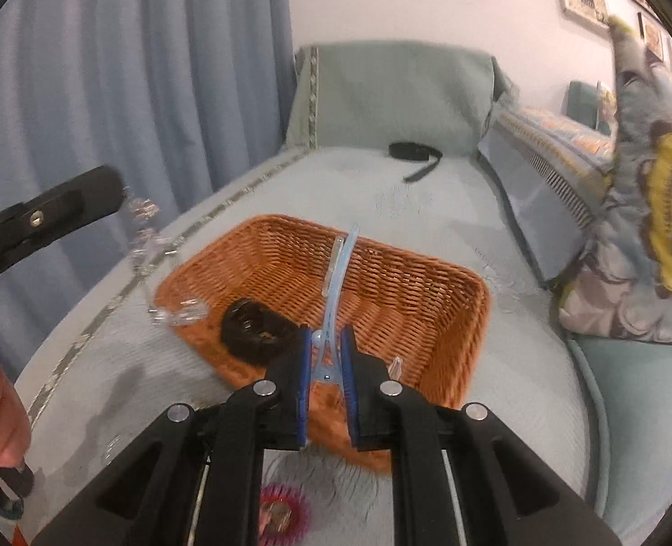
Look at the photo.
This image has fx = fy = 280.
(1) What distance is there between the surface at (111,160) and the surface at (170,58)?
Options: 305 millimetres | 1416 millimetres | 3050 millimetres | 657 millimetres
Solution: 305 millimetres
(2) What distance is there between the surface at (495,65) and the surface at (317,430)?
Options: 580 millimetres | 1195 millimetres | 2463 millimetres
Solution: 1195 millimetres
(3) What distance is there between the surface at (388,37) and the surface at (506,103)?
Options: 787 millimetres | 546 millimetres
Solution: 546 millimetres
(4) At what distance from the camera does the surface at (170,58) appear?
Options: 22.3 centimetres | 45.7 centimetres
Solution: 45.7 centimetres
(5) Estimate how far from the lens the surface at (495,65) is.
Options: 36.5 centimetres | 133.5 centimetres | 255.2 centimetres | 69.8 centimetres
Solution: 69.8 centimetres
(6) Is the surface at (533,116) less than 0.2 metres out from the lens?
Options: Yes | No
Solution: No
